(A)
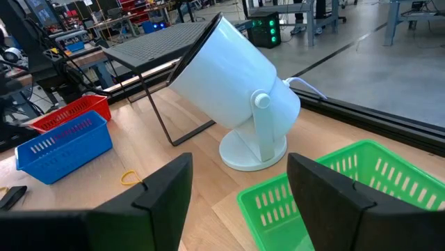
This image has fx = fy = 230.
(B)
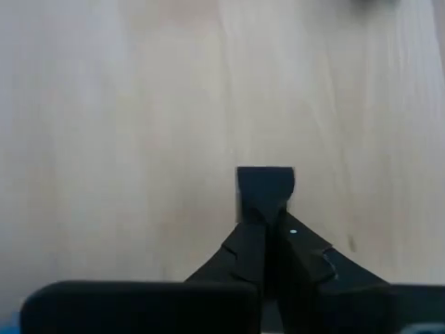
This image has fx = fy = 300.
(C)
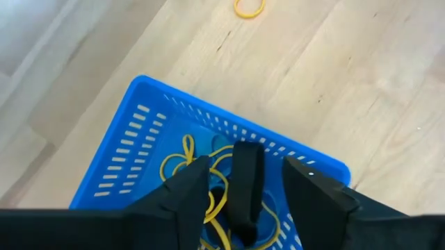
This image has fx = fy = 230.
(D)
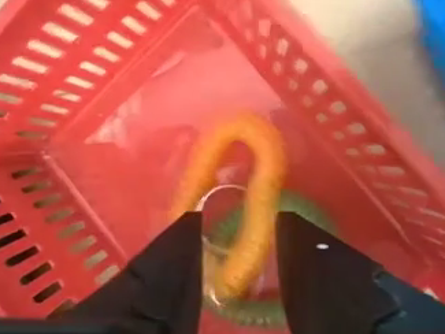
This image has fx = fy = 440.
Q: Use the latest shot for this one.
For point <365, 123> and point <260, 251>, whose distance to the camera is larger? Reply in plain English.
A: Point <260, 251> is further.
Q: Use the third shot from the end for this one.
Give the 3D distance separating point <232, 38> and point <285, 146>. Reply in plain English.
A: I'd say 2.2 inches.
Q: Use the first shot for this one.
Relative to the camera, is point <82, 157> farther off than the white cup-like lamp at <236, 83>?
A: yes
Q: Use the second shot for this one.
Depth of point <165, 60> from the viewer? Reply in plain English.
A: 5.7 inches, roughly.
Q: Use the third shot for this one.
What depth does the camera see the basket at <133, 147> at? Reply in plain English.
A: Close to 6.9 inches.
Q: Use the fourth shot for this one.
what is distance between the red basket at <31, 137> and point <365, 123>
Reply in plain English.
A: My estimate is 4.7 inches.
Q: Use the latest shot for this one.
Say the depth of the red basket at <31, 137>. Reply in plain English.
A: About 6.4 inches.
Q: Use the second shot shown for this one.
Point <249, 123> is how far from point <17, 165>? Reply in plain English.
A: Looks like 4.7 inches.
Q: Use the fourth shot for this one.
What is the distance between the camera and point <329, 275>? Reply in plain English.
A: The depth is 3.0 inches.
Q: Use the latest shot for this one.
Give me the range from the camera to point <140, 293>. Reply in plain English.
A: Maybe 2.5 inches.
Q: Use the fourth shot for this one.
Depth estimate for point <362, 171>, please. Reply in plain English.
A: 5.8 inches.
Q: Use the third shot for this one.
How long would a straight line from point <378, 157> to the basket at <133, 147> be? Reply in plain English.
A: Approximately 7.8 inches.
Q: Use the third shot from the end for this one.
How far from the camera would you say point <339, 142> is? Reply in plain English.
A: The camera is 5.2 inches from point <339, 142>.
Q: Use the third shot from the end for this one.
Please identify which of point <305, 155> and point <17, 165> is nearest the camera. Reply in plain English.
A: Should be point <305, 155>.
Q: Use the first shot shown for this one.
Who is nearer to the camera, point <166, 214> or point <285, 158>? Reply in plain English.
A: It's point <166, 214>.
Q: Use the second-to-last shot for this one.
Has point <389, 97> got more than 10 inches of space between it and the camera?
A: no
